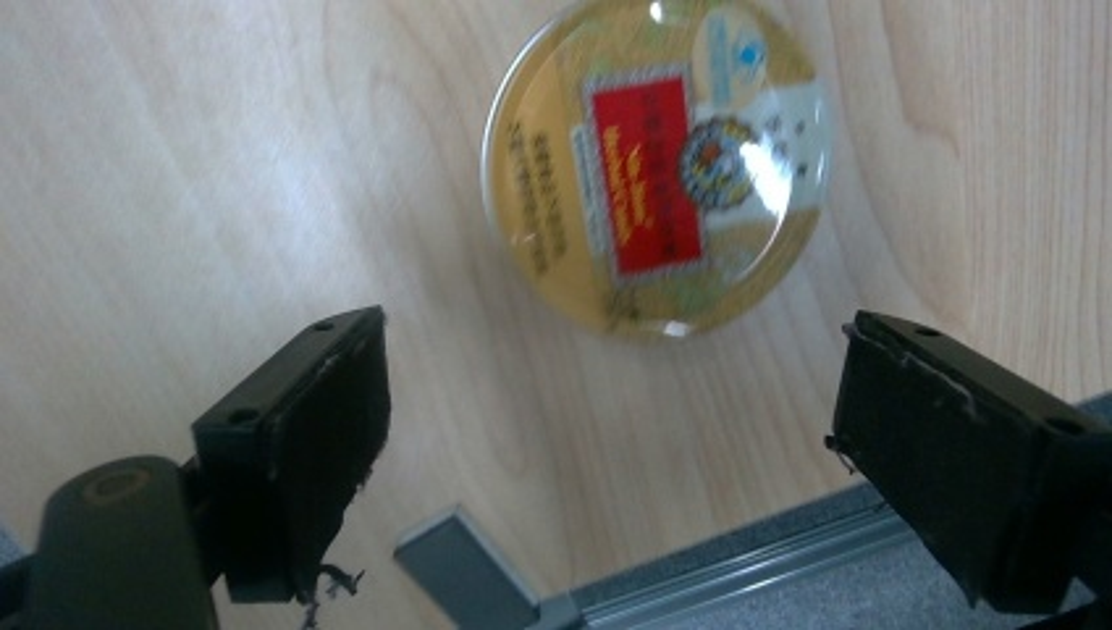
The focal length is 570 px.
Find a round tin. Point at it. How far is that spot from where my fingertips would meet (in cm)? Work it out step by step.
Where the fingertips would meet: at (600, 347), depth ~ 11.2 cm
Round tin: at (659, 137), depth ~ 10.9 cm
Forward = object depth - fingertip depth = 10.9 - 11.2 = -0.3 cm
Right of the fingertips ~ 1.1 cm
Down from the fingertips ~ -4.0 cm
Straight-line distance = sqrt(forward**2 + right**2 + down**2) = sqrt((-0.3)**2 + 1.1**2 + (-4.0)**2) = 4.2 cm
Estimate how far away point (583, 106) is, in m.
0.106
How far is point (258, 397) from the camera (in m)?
0.067
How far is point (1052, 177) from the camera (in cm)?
14.9
